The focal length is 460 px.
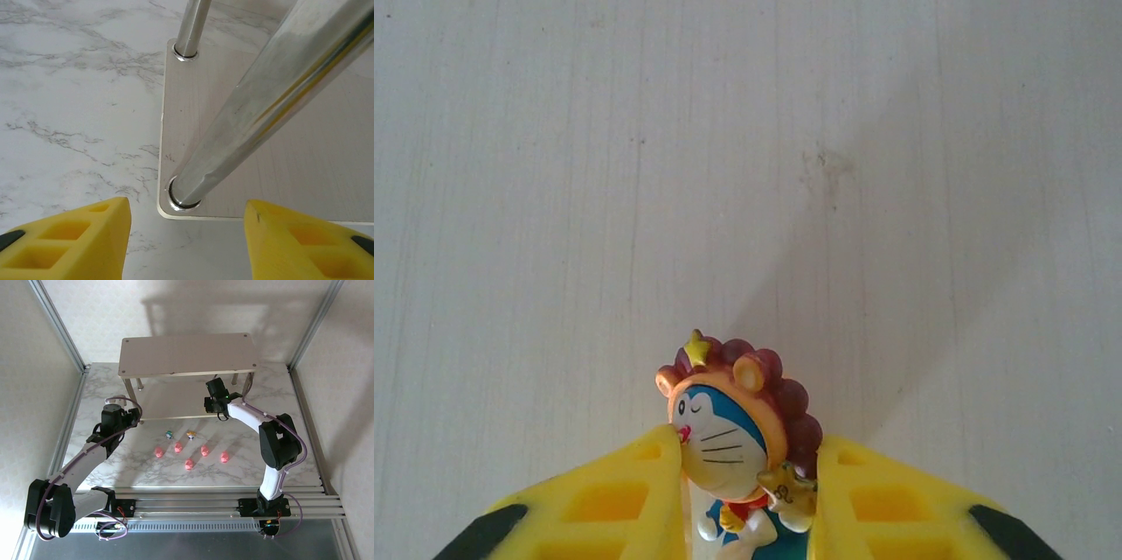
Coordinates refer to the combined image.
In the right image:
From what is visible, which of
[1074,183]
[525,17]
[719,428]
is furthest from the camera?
[525,17]

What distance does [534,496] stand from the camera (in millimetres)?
66

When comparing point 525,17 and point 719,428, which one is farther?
point 525,17

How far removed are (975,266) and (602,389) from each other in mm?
95

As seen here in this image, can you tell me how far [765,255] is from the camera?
0.11 meters

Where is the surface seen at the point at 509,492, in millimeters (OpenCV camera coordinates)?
(-59, 51, 112)

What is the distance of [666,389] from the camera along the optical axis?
0.332 ft

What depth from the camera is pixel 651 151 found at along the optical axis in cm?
12.1

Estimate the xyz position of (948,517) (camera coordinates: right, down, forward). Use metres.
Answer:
(0.027, 0.032, 0.062)

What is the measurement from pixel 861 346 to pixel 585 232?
0.249 feet

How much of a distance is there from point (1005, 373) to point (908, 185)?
49 mm

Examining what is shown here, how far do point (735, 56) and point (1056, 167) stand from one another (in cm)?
8.5

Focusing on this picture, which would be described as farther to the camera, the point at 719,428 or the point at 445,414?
the point at 445,414

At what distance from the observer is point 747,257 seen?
0.11m

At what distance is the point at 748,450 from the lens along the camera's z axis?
0.09m

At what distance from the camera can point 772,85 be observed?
4.74 inches

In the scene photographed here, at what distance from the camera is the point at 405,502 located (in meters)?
0.12

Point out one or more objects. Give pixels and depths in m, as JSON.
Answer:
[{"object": "red-maned figurine", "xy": [730, 432], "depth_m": 0.086}]
